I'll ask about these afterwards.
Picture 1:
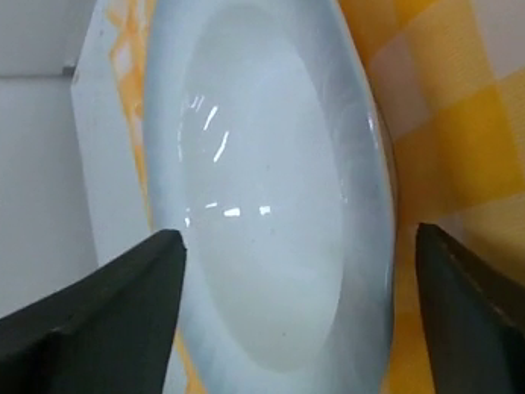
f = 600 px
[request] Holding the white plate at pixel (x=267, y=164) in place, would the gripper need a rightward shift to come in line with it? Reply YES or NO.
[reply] NO
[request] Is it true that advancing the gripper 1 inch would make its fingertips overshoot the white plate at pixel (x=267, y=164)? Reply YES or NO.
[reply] NO
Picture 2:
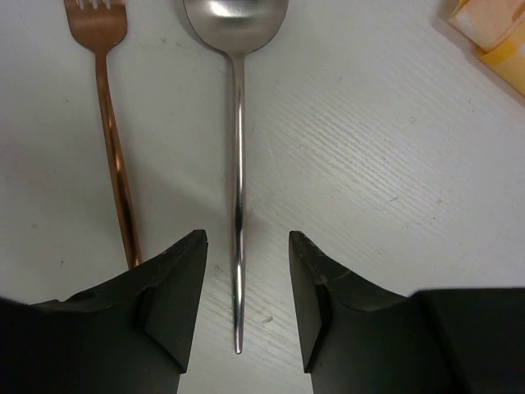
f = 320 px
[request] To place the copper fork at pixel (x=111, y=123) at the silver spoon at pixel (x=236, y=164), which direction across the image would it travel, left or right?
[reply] right
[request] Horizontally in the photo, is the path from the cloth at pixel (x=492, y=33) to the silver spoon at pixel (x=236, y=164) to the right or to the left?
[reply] left
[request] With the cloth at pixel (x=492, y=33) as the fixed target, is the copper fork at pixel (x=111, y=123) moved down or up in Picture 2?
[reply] up
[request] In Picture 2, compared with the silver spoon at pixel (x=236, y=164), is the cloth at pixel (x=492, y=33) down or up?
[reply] up
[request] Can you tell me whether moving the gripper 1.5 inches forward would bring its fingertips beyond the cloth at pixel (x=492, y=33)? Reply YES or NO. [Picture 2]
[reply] NO
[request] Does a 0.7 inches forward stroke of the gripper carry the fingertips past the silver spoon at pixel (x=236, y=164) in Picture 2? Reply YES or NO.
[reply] NO
